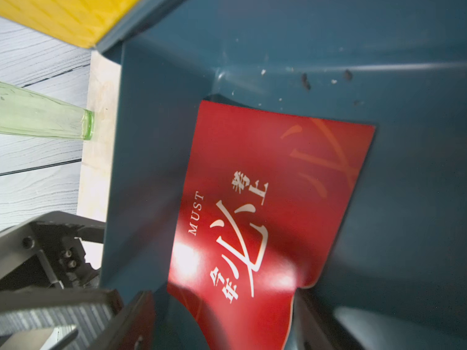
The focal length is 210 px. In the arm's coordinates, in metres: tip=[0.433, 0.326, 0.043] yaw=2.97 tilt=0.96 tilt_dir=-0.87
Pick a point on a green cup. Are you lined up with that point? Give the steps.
Green cup: at (28, 113)
Going straight down, the gripper lands at: (240, 284)
Offset right in the image ≈ -0.404 m
Offset up in the image ≈ 0.165 m
Image right, in the arm's axes = (cos(yaw), sin(yaw)) = (cos(2.97), sin(2.97)) = (-0.985, 0.171)
Image up, in the arm's axes = (-sin(yaw), cos(yaw)) = (-0.171, -0.985)
Move = offset right × image right + offset up × image up = -0.404 × (-0.985, 0.171) + 0.165 × (-0.171, -0.985) = (0.370, -0.232) m
Goal = tip + move = (0.433, 0.326) + (0.370, -0.232) = (0.803, 0.094) m
Distance to move = √(0.370² + (-0.232)²) = 0.437 m
Lined up (within 0.02 m)? 0.437 ≥ 0.02, so no
